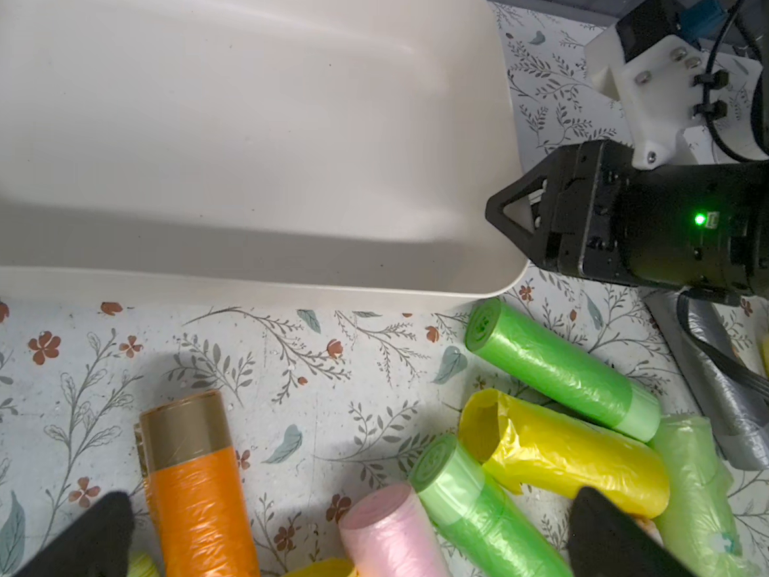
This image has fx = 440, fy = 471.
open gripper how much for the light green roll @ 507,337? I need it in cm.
about 3.9 cm
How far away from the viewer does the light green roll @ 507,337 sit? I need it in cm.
about 30.5 cm
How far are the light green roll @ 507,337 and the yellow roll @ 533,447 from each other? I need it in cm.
about 6.6 cm
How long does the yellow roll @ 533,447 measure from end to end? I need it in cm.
about 14.7 cm
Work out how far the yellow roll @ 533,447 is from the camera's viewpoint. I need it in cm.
about 27.4 cm
